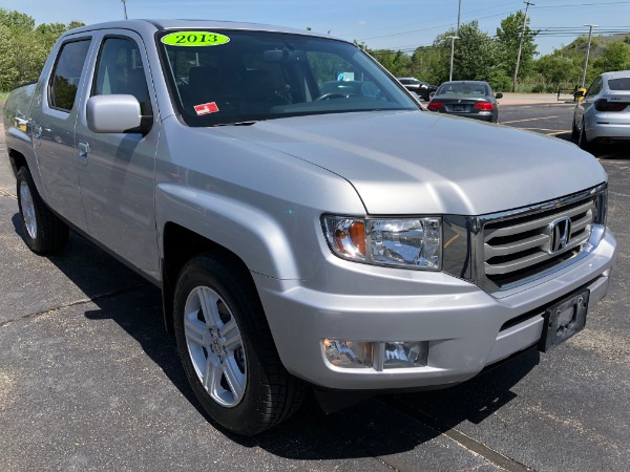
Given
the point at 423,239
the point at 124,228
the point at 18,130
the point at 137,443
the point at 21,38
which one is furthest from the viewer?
the point at 21,38

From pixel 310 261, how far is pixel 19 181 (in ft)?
14.2

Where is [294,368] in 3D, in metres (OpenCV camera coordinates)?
(-0.08, 0.49, 2.14)

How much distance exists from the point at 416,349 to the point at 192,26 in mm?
2225

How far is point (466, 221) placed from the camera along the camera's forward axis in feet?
6.61

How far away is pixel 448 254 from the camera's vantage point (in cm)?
203

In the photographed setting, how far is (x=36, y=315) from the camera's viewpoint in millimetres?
3939

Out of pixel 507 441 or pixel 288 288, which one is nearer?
pixel 288 288

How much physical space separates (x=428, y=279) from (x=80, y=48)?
3.17 meters

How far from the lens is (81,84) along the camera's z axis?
3.78 meters

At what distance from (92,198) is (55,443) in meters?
1.51

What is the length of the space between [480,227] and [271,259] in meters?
0.75

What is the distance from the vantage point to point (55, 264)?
502 centimetres

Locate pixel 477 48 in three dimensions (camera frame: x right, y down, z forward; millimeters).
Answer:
(17477, -20192, 62312)

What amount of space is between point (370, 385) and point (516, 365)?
1.50 metres

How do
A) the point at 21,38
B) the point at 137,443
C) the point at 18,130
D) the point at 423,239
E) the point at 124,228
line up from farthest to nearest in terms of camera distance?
the point at 21,38 → the point at 18,130 → the point at 124,228 → the point at 137,443 → the point at 423,239

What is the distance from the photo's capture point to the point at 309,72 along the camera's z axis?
3.55 m

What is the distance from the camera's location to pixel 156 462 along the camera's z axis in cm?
244

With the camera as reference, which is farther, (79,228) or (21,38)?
(21,38)

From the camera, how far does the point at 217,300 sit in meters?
2.52

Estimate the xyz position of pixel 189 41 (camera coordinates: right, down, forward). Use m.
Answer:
(-0.67, -1.04, 3.10)

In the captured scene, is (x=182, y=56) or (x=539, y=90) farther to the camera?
(x=539, y=90)

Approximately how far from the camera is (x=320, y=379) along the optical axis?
2.09 meters
